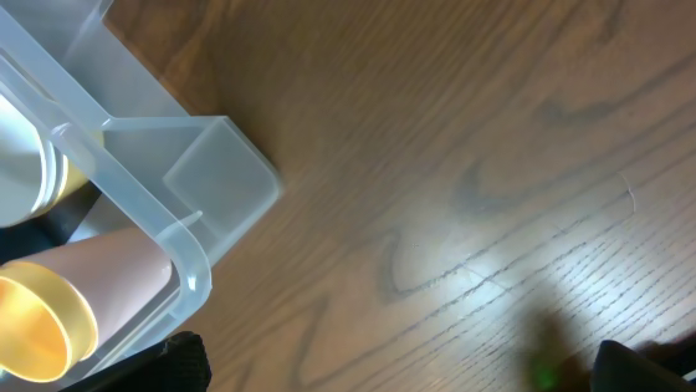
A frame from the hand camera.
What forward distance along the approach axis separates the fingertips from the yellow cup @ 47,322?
4.3 in
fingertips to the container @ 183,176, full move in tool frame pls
Left by 6.3 in, down by 0.9 in, forward by 8.5 in
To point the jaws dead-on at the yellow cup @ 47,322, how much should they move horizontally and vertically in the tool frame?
Left by 7.8 in, down by 3.0 in
